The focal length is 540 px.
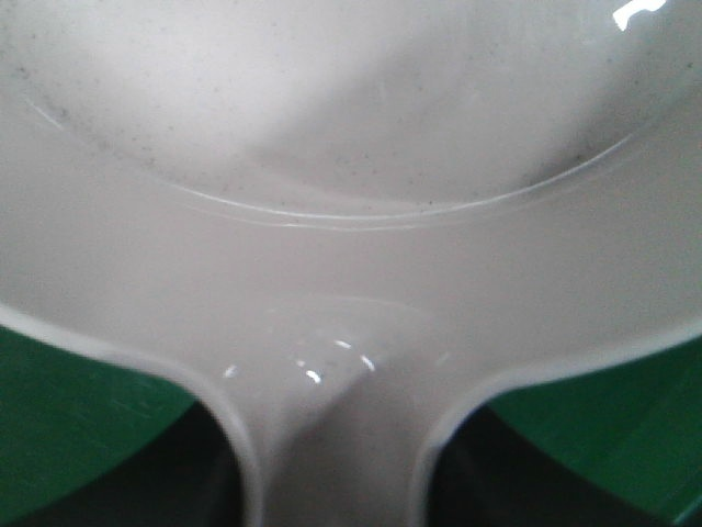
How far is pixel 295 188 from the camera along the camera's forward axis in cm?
15.2

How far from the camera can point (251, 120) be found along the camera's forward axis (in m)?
0.147

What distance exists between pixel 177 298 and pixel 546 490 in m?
0.074

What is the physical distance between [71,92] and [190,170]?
34mm

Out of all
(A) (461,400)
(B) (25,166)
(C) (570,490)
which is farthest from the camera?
(B) (25,166)

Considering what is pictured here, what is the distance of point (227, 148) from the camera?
150mm

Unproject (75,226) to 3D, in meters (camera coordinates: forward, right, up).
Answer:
(0.111, -0.053, 0.002)

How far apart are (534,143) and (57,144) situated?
119mm

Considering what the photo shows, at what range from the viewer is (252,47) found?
13.4 centimetres

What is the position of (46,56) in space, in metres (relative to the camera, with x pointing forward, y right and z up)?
(0.128, -0.068, 0.043)

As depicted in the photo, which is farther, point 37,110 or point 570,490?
point 37,110

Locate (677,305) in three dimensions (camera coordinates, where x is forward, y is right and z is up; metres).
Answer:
(0.107, 0.067, -0.013)

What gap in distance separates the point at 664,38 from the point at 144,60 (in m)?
0.124

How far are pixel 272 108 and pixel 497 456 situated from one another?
105 millimetres

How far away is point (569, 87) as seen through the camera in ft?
0.469

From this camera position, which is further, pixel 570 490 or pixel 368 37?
pixel 368 37

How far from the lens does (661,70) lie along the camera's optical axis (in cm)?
12.8

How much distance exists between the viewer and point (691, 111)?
0.417ft

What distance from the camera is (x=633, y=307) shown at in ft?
0.343

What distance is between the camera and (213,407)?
8.7 cm

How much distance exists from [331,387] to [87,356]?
0.116m

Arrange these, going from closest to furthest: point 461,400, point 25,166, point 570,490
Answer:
point 570,490
point 461,400
point 25,166
